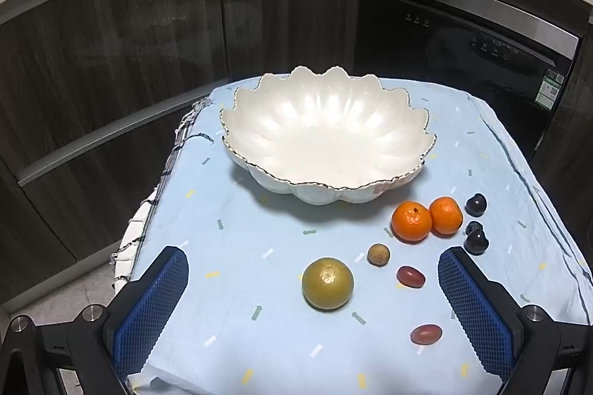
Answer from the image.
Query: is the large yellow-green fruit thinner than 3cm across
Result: nope
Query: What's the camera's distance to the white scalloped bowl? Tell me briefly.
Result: 45.6cm.
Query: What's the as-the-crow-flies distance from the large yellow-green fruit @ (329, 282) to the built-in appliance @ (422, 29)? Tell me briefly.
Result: ~65.4cm
